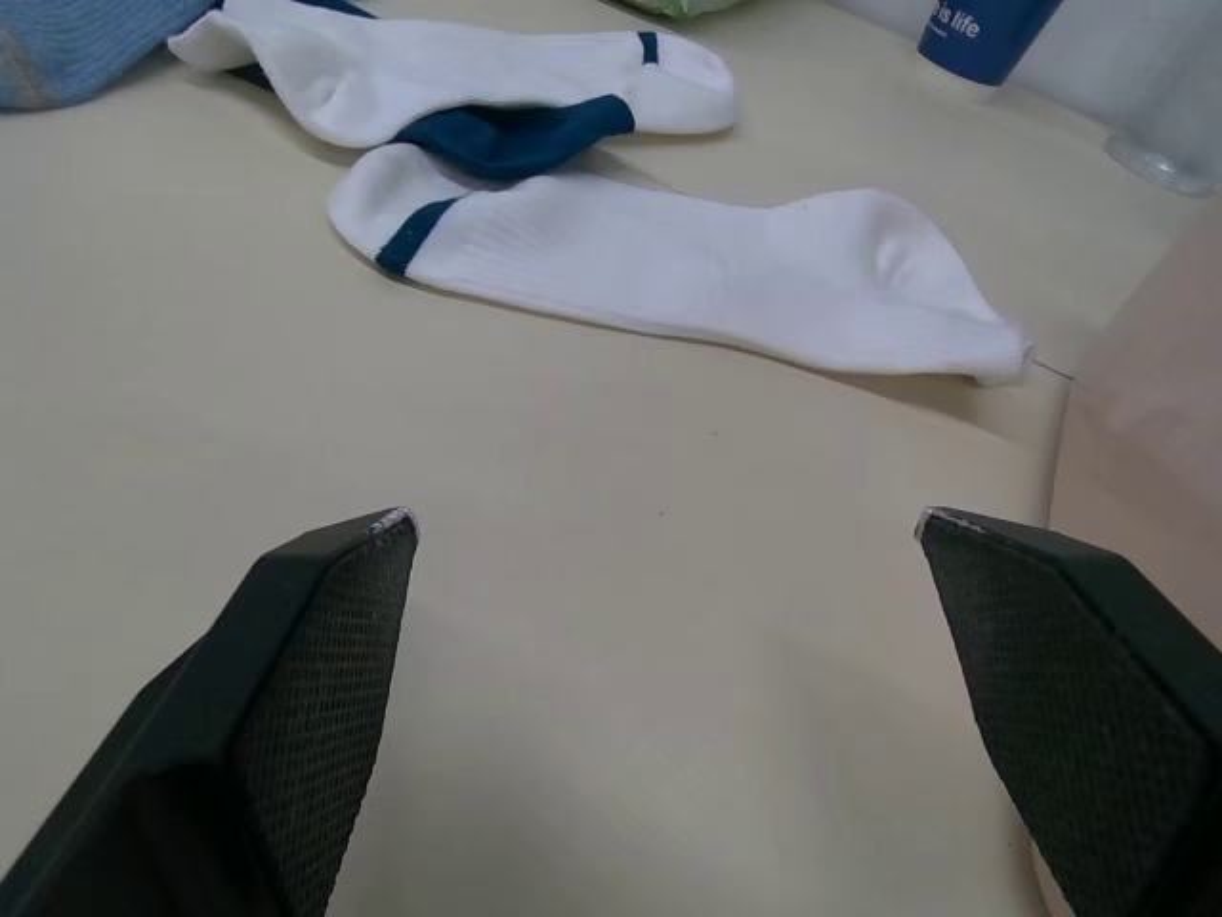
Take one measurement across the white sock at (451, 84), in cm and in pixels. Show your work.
Real size ~ 20.7 cm
Edges: (186, 61), (734, 110)
Size in the image = sqrt((734 - 186)**2 + (110 - 61)**2) = 550 px
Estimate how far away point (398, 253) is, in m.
0.195
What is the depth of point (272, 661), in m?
0.062
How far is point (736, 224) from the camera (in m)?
0.255
